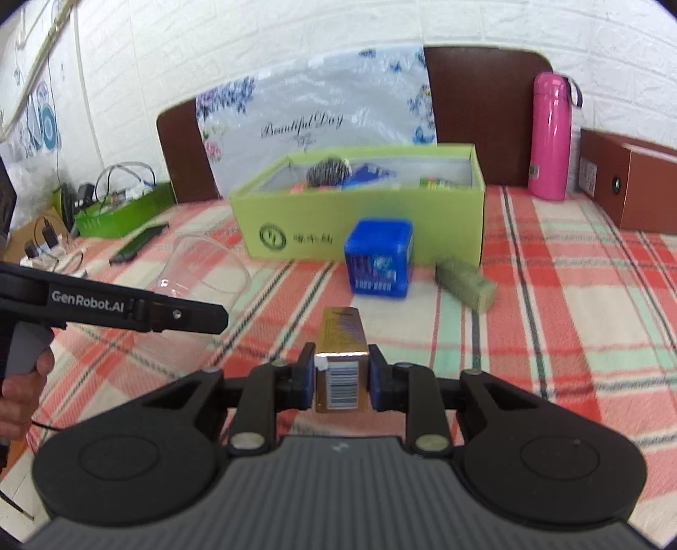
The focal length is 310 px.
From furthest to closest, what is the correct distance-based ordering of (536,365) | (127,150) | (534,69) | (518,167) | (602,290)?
(127,150), (518,167), (534,69), (602,290), (536,365)

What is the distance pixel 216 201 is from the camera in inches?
25.98

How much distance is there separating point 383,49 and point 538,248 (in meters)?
0.388

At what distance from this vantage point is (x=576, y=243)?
0.294 m

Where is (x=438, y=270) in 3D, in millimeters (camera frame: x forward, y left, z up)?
(283, -92, 3)

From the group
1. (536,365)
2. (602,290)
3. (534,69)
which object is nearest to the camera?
(536,365)

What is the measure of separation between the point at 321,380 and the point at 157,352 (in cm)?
23.1

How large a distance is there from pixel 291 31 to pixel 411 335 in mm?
559

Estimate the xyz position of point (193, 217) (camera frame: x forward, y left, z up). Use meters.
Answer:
(0.597, 0.301, 0.116)

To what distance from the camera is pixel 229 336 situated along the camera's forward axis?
0.275 metres

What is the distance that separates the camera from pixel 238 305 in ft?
1.032

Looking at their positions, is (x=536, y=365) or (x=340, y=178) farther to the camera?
(x=340, y=178)

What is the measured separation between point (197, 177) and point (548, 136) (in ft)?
2.373

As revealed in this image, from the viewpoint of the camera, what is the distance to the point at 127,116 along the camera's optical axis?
0.668 m

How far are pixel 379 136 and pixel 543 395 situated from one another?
46.7cm

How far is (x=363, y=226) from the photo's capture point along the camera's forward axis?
11.52 inches

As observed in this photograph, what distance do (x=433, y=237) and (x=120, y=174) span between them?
0.974 meters

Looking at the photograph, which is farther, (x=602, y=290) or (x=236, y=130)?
(x=236, y=130)

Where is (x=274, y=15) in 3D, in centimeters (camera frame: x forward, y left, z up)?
(43.8, 12.3, 49.0)

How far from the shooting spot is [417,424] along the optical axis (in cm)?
6.4

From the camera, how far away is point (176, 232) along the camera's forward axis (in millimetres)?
547

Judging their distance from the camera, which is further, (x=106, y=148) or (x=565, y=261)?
(x=106, y=148)

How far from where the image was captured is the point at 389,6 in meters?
0.381
